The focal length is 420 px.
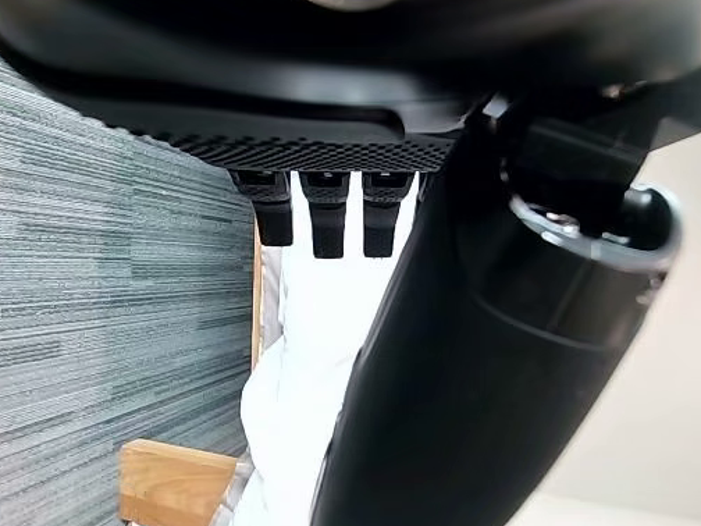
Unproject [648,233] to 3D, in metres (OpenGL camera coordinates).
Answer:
(0.041, 0.004, -0.058)

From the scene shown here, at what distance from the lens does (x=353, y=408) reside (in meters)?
0.072

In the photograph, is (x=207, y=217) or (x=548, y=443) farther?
(x=207, y=217)

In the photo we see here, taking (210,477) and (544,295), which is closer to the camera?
(544,295)

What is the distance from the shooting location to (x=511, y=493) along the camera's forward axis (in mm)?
64

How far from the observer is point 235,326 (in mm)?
1143

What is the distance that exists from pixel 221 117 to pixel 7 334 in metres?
0.779

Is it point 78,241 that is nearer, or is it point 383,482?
point 383,482

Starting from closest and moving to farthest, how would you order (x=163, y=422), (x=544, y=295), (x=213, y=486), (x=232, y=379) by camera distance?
(x=544, y=295) < (x=213, y=486) < (x=163, y=422) < (x=232, y=379)

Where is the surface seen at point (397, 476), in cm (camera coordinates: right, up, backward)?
(0.7, -3.4, -6.8)

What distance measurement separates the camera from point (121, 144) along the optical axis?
0.817m

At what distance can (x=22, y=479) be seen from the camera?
0.663 meters

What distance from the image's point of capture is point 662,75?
0.053 m

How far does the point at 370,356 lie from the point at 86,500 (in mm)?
922

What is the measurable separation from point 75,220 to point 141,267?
155 millimetres

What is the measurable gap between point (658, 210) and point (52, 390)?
86.2 centimetres

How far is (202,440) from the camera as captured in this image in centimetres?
103.2

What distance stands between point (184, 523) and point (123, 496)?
0.140 m

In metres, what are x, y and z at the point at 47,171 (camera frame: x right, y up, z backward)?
(-0.497, 0.150, -0.695)

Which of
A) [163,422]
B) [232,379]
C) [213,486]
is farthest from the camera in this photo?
[232,379]

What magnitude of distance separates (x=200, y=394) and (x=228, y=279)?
0.288m

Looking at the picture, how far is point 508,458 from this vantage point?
0.062m

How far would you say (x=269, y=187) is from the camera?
14.6 cm
